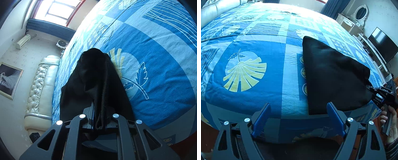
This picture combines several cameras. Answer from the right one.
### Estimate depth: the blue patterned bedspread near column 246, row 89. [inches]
5.9 inches

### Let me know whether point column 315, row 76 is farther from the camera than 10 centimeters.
yep

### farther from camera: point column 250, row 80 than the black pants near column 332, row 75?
nope

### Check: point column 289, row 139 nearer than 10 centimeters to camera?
nope

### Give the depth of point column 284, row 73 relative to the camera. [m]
0.203 meters

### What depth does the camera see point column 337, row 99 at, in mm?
184 millimeters

